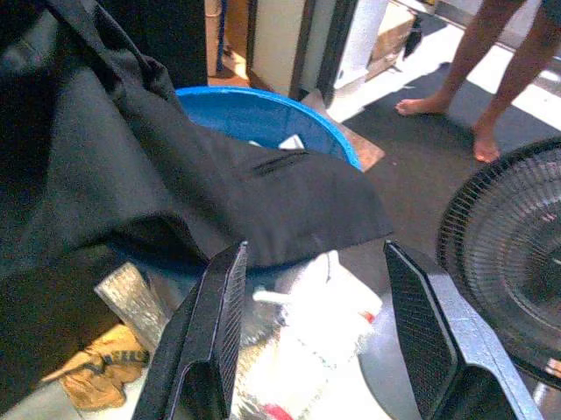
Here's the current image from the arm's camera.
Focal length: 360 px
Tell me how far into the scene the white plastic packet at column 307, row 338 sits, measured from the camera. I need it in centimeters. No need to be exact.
57 cm
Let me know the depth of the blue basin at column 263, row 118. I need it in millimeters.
506 mm
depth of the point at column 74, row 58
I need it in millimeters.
177 mm
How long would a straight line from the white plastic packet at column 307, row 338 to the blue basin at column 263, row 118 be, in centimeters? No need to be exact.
35 cm
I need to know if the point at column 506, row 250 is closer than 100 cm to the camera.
Yes
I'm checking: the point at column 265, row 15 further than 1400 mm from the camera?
No
